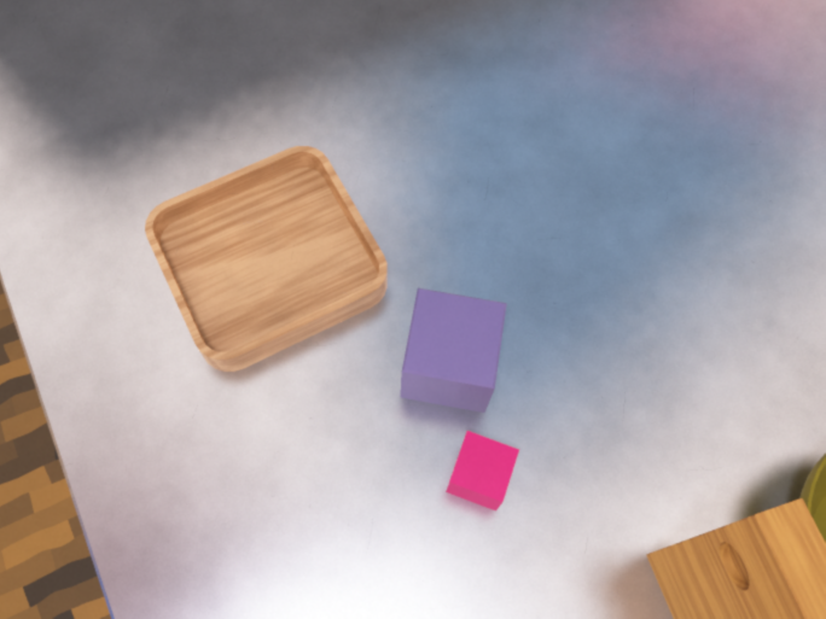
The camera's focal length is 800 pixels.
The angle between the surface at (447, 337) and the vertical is 90 deg.
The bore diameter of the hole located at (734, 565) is 2.0 cm.
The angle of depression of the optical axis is 67 deg.
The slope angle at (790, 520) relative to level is 0 deg.
